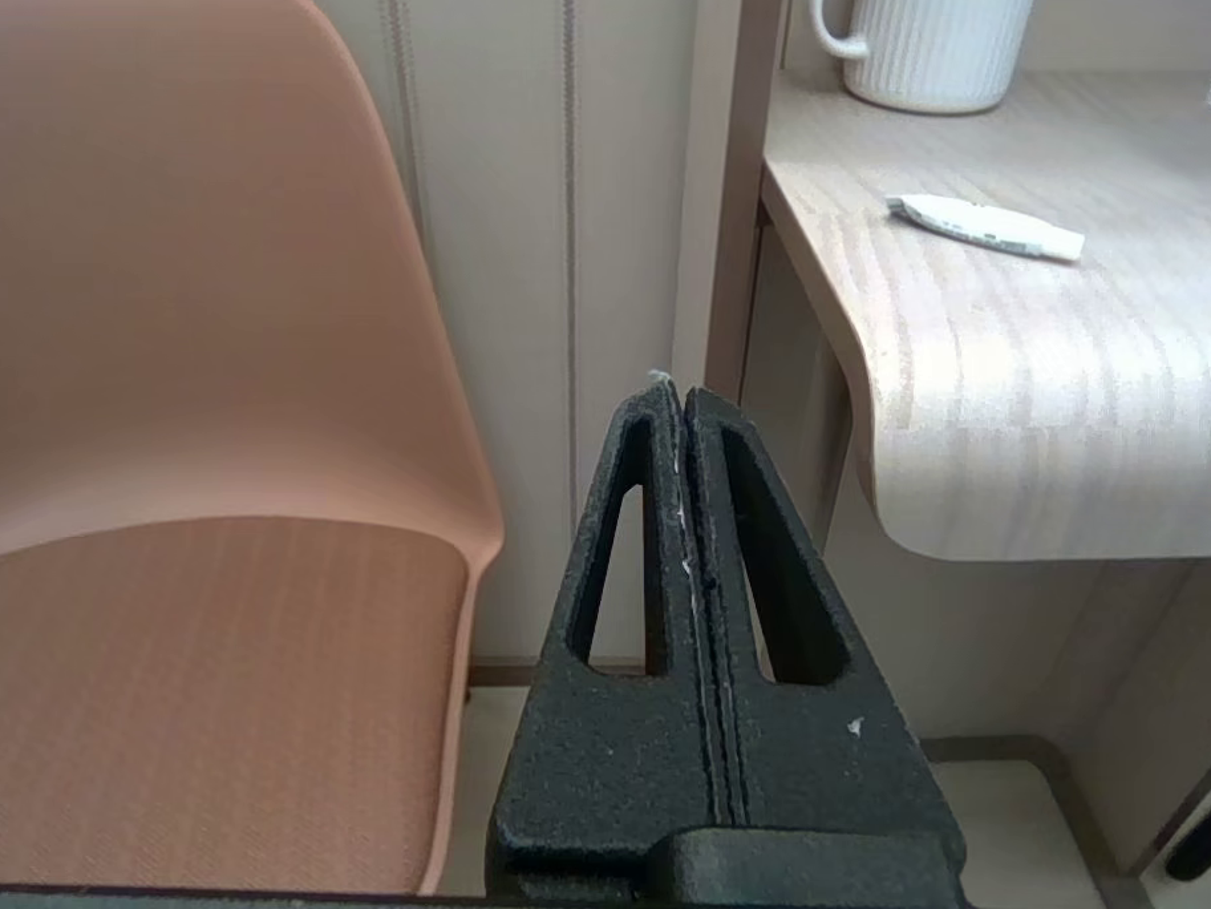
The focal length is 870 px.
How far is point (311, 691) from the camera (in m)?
0.499
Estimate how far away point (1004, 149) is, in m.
0.409
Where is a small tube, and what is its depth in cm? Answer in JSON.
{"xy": [987, 227], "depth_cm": 33.0}
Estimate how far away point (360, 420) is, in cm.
62.8
